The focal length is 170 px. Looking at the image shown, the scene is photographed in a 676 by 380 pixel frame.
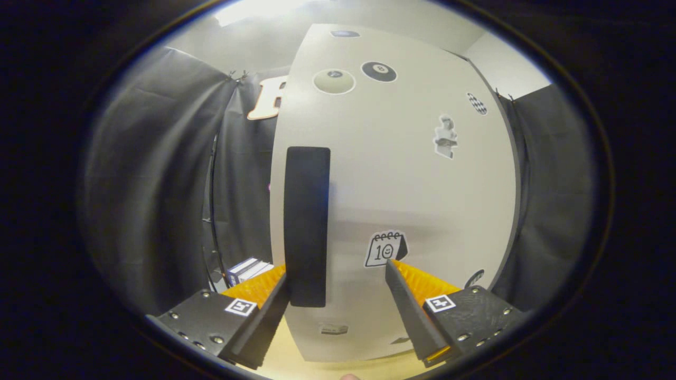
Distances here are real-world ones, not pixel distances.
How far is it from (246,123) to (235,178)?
0.29 meters

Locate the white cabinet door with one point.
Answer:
(412, 184)

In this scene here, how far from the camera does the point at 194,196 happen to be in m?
0.56

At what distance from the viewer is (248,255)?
2.133 ft

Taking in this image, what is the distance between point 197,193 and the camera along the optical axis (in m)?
0.57

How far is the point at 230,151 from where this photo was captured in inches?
24.96

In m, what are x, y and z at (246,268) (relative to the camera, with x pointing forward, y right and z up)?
(0.440, -0.300, -0.259)

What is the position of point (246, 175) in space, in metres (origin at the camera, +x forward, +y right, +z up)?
(0.640, -0.401, 0.103)

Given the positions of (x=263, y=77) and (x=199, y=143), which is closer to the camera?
(x=199, y=143)

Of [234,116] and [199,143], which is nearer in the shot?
[199,143]

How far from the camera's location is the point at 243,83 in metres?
0.63

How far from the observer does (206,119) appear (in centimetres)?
53.9

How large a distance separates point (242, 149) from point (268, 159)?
5.95 inches

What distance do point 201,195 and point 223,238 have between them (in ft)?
0.82

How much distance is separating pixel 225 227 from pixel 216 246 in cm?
13.3

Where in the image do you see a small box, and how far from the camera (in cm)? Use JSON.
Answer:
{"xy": [245, 265], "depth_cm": 45.7}

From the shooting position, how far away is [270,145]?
628mm

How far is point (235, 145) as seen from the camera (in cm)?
63.4
